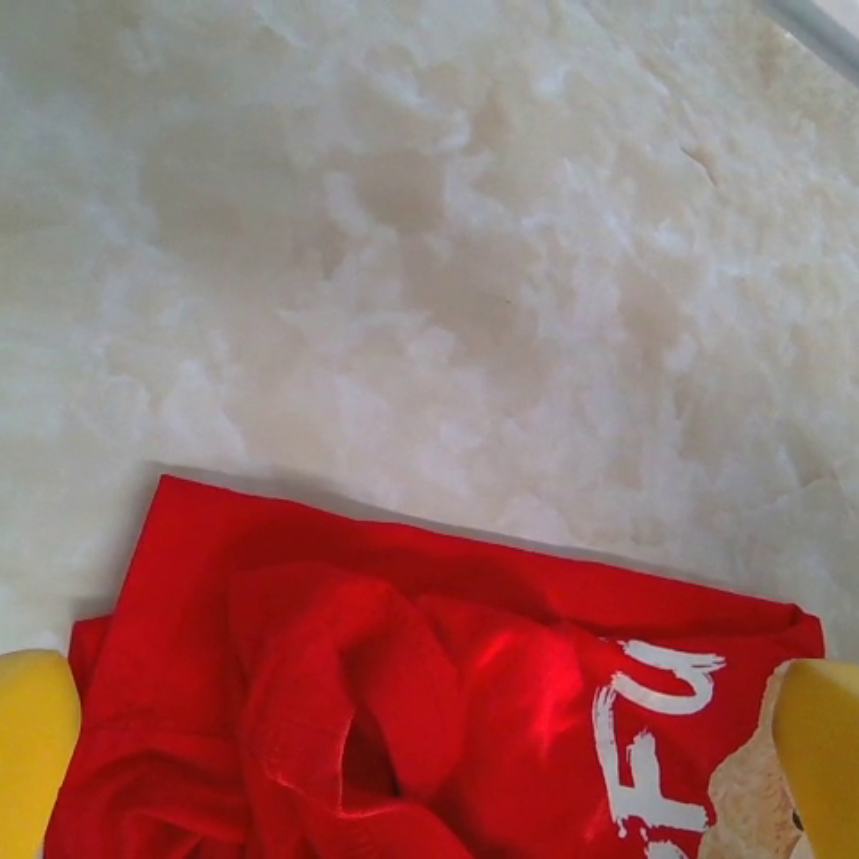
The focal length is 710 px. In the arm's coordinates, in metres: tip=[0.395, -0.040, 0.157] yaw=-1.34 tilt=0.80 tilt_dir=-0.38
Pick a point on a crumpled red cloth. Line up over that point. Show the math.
Crumpled red cloth: pixel (450, 700)
Going straight down, the gripper lands at: (193, 615)
Offset right in the image: about 0.072 m
Offset up in the image: about -0.026 m
Image right, in the arm's axes = (cos(yaw), sin(yaw)) = (cos(-1.34), sin(-1.34)) = (0.229, -0.973)
Image up, in the arm's axes = (-sin(yaw), cos(yaw)) = (0.973, 0.229)
Move = offset right * image right + offset up * image up = 0.072 * (0.229, -0.973) + (-0.026) * (0.973, 0.229) = (-0.009, -0.076) m
New position = tip + move = (0.395, -0.040) + (-0.009, -0.076) = (0.386, -0.116) m
Distance to move = sqrt((-0.009)^2 + (-0.076)^2) = 0.077 m
Lined up before the move (within 0.02 m)? 0.077 >= 0.02, so no
